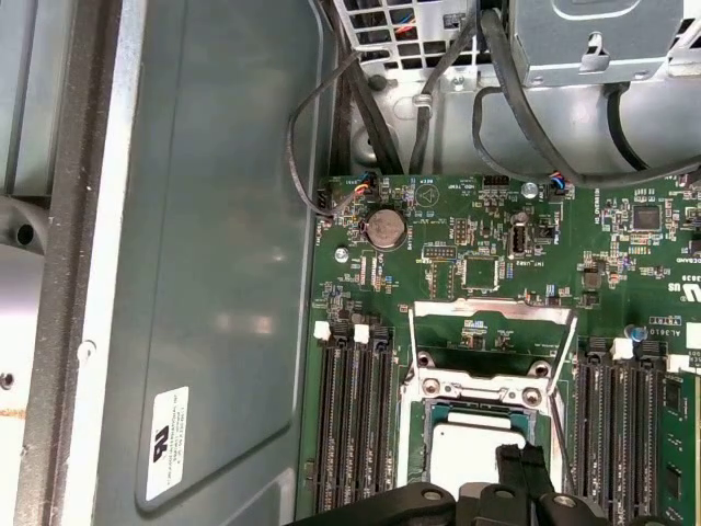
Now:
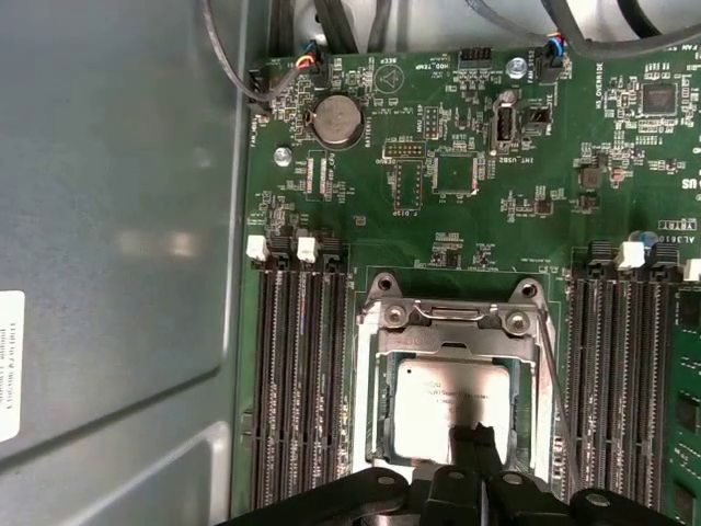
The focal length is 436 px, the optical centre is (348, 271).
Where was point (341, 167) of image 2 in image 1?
[388, 264]
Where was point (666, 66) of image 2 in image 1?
[652, 191]
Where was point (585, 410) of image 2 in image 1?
[590, 473]
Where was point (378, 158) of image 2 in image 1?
[418, 258]
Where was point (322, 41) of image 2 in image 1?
[373, 158]
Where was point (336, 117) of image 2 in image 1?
[385, 227]
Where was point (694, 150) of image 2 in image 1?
[678, 260]
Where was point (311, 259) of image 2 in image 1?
[364, 341]
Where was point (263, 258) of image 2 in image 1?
[326, 338]
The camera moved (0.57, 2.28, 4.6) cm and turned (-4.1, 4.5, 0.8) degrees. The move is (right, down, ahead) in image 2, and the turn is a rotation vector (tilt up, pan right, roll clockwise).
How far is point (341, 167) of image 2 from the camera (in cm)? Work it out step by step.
Same point in image 1: (388, 264)
Lens distortion: small
With the camera's turn undone = (388, 264) rotated by (4.1, -4.5, -0.8) degrees = (353, 232)
Disparity in y = 232 - 167 = 65 px
Pixels from centre = 232 - 271 = -39 px
Depth = (focal length * move down - pixels from centre * move ahead) / disparity = (436 * 2.28 - (-39) * 4.6) / 65 = (994.08 - (-179.4)) / 65 = 1173.48 / 65 = 18.1 cm
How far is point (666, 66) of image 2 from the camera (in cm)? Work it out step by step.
Same point in image 1: (652, 191)
Lens distortion: small
With the camera's turn undone = (652, 191) rotated by (4.1, -4.5, -0.8) degrees = (607, 159)
Disparity in y = 159 - 66 = 93 px
Pixels from centre = 159 - 271 = -112 px
Depth = (focal length * move down - pixels from centre * move ahead) / disparity = (436 * 2.28 - (-112) * 4.6) / 93 = (994.08 - (-515.2)) / 93 = 1509.28 / 93 = 16.2 cm
